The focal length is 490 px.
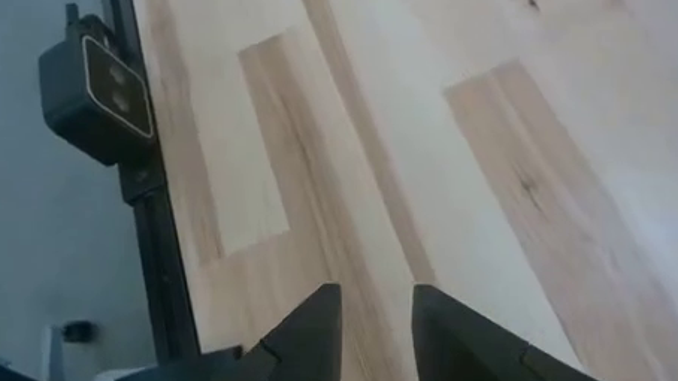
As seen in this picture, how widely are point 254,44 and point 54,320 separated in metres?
1.223

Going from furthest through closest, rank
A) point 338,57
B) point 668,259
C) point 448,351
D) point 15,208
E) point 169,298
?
point 15,208, point 338,57, point 169,298, point 668,259, point 448,351

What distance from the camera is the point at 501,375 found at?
0.064 meters

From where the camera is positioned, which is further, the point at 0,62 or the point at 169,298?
the point at 0,62

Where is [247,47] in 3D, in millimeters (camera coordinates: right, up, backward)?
(-50, 78, -269)

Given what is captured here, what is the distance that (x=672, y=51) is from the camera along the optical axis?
0.689 feet

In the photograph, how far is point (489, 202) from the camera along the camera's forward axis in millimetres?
203

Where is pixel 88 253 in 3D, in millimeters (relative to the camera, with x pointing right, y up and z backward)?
(-661, -166, -1258)

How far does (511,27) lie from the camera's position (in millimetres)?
234

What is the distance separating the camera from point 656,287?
17.6 centimetres

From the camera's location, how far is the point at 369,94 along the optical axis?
23.8 centimetres

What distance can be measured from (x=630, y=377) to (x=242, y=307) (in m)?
0.152

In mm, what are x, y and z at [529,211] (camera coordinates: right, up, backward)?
(77, -9, -198)

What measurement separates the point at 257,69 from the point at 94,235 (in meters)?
1.196

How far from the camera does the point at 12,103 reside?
156.3cm

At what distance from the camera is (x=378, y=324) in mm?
194

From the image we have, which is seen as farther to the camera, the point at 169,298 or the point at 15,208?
the point at 15,208

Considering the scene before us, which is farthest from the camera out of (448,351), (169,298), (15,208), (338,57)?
(15,208)

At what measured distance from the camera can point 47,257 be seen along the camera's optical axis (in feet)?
4.225

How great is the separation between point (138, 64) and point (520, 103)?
21.1cm

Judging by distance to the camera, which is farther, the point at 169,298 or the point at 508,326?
the point at 169,298

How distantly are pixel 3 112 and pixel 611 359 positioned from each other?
1.846 meters
